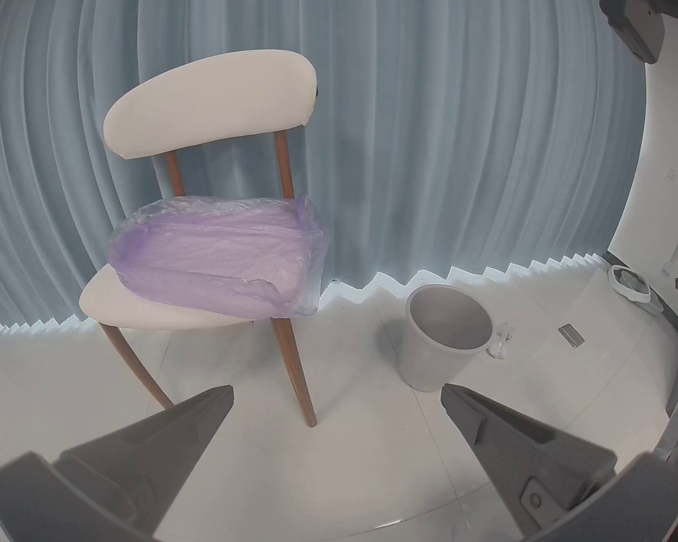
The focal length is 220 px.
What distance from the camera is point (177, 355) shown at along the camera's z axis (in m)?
0.705

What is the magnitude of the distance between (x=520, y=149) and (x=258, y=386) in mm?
1285

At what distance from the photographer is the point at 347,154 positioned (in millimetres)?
659

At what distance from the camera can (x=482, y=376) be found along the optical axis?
612mm

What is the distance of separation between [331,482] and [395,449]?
18.0cm

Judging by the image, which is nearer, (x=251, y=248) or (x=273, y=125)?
(x=251, y=248)

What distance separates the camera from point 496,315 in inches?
32.73

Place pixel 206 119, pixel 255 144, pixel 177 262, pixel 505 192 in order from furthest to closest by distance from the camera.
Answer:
pixel 505 192 > pixel 255 144 > pixel 206 119 > pixel 177 262

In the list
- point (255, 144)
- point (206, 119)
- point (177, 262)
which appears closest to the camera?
point (177, 262)

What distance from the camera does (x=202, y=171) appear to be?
1.893 ft

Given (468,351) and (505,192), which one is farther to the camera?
(505,192)

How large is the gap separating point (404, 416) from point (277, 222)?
1.889ft

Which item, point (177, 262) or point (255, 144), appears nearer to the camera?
point (177, 262)

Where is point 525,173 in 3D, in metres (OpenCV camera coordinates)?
(0.772, -0.411, 0.719)

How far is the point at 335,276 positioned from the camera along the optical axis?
0.894 m

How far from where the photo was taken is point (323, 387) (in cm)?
60.9

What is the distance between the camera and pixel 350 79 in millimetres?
537

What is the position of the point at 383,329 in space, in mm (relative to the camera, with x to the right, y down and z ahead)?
(159, 209, 780)

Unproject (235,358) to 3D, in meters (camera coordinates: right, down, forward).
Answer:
(-0.368, 0.311, 0.711)

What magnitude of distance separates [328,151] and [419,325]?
1.928 ft

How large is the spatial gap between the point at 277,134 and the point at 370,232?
45.2 cm

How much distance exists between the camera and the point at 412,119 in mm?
637

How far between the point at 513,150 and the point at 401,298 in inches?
29.50
